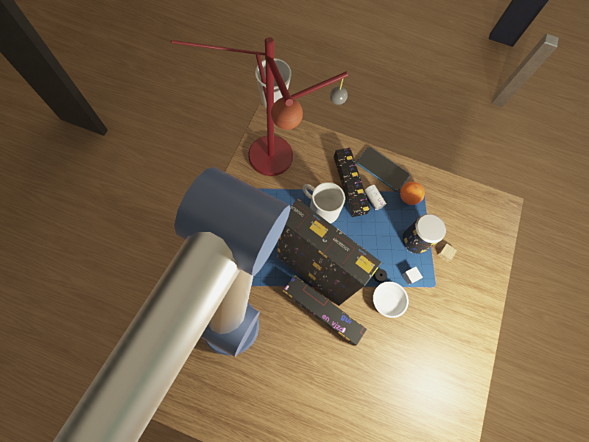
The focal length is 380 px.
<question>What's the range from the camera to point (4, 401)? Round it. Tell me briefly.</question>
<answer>Estimated at 141 cm.</answer>
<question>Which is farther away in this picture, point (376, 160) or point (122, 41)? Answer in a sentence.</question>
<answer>That's point (122, 41).</answer>
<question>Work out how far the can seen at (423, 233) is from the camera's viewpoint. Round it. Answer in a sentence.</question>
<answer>I'd estimate 90 cm.</answer>
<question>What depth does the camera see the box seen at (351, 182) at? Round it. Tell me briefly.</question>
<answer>Maybe 102 cm.</answer>
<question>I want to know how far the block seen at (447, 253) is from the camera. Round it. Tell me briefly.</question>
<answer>Approximately 98 cm.</answer>
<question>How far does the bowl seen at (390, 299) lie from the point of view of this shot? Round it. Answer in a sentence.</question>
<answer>Its depth is about 95 cm.</answer>
